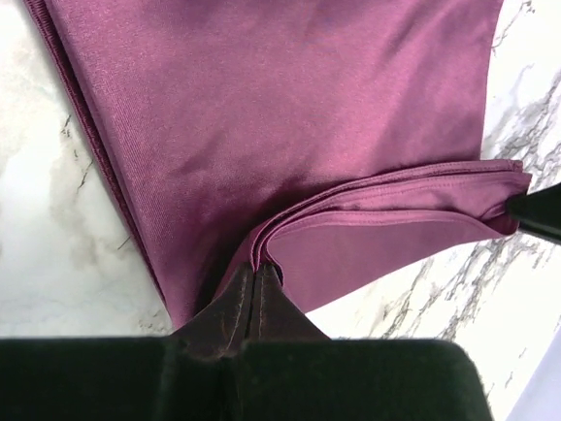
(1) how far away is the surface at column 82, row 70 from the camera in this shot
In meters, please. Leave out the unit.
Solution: 0.12
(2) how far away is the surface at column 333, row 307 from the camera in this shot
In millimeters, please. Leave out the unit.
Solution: 230
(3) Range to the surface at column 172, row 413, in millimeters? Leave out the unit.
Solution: 38
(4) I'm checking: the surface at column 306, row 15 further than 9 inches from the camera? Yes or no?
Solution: no
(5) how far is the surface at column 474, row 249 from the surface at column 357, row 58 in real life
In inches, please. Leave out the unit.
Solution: 9
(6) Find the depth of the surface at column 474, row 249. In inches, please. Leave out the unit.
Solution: 13
